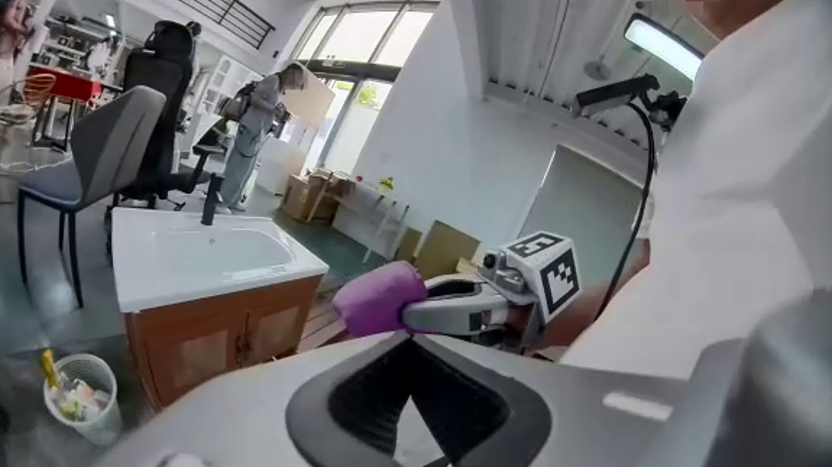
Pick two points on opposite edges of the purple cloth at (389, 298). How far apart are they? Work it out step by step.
Real size ≈ 8.7 cm
Opposite edges: (343, 319), (423, 283)
Apparent size = √((423 - 343)² + (319 - 283)²) = 88 px
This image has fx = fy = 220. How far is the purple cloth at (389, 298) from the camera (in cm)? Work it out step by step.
Depth = focal length × real size / apparent size = 220 × 8.7 / 88 = 21.7 cm
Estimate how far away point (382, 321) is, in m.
0.200
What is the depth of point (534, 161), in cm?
253.5
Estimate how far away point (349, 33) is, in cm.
379.3
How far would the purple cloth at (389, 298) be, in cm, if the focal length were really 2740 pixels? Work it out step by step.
Depth = focal length × real size / apparent size = 2740 × 8.7 / 88 = 270.9 cm
